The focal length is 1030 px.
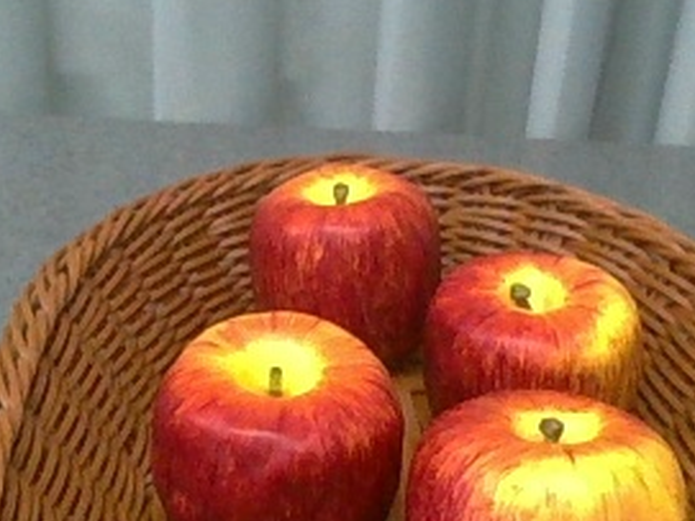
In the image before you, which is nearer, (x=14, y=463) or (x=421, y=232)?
(x=14, y=463)

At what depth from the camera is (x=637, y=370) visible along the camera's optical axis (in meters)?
0.32

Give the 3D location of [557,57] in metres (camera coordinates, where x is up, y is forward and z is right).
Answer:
(0.125, 0.650, 0.130)

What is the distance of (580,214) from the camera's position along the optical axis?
0.40m

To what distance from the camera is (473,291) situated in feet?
1.06

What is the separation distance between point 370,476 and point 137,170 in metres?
0.36

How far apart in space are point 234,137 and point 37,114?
0.485ft

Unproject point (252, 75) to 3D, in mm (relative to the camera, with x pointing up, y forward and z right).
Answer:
(119, 667, -62)

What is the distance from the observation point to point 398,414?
0.27 m

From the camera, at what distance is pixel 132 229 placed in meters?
0.37

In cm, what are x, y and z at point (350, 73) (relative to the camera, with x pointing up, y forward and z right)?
(12.3, 68.4, 0.1)

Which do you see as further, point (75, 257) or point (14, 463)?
point (75, 257)

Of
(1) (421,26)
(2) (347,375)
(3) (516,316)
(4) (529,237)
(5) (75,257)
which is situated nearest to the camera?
(2) (347,375)

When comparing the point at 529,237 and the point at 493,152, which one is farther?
the point at 493,152

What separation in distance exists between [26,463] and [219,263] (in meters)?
0.15

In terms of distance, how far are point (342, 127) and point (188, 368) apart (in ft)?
1.50

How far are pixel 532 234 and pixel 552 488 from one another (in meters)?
0.19

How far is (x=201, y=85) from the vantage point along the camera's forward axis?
2.150 ft

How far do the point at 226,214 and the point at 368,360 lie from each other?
14.4 centimetres

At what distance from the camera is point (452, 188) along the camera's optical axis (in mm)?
418

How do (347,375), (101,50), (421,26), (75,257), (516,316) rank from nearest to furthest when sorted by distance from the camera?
(347,375) < (516,316) < (75,257) < (421,26) < (101,50)

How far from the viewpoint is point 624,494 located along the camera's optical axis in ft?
0.74

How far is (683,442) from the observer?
1.075 ft
